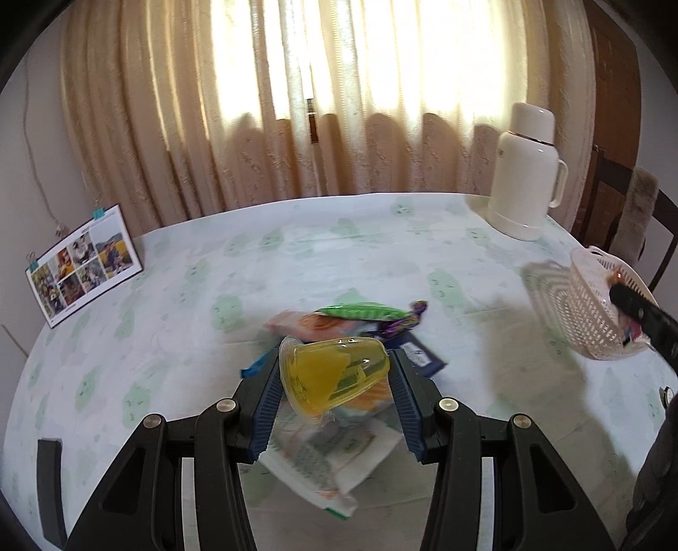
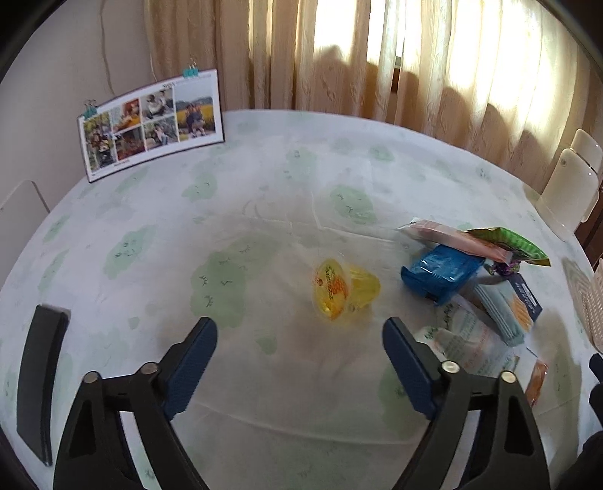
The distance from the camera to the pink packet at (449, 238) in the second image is 0.178 metres.
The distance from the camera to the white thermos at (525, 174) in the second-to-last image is 0.323 metres.
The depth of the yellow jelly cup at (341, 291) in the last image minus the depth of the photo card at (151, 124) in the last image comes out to -0.159 metres.
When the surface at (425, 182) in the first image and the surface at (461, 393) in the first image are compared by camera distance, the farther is the surface at (425, 182) in the first image.
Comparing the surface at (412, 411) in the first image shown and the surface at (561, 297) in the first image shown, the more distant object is the surface at (561, 297) in the first image shown.
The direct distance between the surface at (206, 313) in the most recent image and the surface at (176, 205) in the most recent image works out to 0.152 metres.
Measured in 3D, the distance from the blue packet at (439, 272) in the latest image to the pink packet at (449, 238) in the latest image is 0.046 metres.
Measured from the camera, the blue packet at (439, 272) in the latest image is 0.154 metres away.
